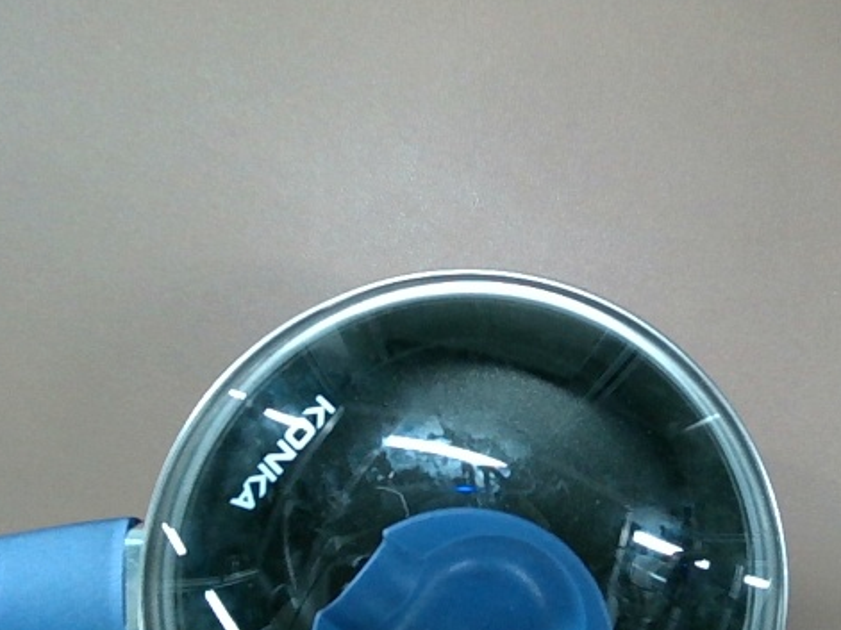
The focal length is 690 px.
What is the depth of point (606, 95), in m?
0.27
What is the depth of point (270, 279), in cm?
26.8
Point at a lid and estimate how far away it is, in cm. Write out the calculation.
Position in the image: (511, 395)
Endpoints: (156, 493), (775, 512)
Apparent span = √((775 - 156)² + (512 - 493)²) = 619 px
Physical span ≈ 16.4 cm
Depth = focal length · physical span / apparent span = 690 · 16.4 / 619 = 18.3 cm
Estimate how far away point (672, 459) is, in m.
0.19
